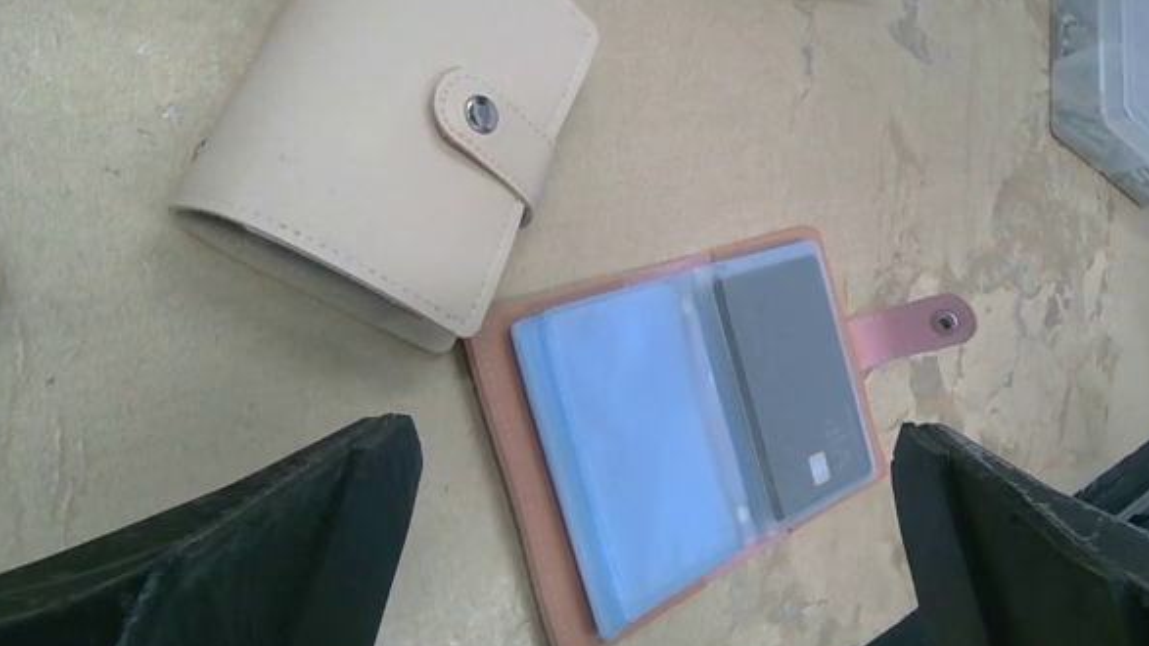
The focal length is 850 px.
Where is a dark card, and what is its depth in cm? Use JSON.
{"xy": [795, 392], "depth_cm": 30.4}
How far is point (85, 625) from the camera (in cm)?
6.8
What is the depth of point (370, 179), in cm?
19.7
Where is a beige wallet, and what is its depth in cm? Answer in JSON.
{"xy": [384, 118], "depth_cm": 20.2}
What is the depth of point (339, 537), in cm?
11.6
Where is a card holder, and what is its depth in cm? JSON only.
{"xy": [531, 470], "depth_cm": 23.6}
